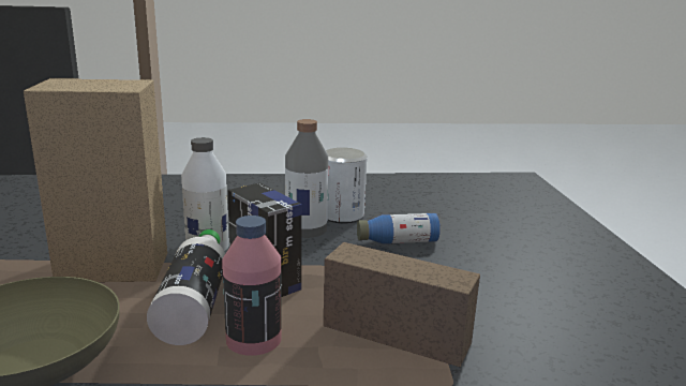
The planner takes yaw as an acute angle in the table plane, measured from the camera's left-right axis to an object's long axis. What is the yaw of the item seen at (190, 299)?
88°
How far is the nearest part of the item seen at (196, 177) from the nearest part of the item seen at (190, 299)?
1.5 centimeters
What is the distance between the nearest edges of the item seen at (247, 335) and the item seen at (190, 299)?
1.6 centimeters
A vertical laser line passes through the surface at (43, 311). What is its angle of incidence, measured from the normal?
43°
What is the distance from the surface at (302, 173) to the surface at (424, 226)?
19.9 centimeters
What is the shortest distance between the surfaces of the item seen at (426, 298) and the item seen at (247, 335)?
5.0 centimeters
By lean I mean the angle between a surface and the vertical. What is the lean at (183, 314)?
0°
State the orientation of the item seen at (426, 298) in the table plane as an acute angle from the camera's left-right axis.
26°
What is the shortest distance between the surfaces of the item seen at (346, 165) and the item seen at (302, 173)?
1.3 centimeters
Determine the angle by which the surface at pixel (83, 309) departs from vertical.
43°
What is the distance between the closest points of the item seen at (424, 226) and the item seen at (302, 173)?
5.3 centimeters
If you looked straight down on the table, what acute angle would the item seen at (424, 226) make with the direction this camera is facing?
80°
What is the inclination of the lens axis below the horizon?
20°
